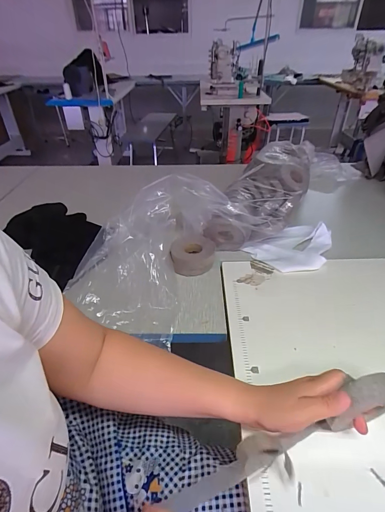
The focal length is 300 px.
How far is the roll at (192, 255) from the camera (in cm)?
65.4
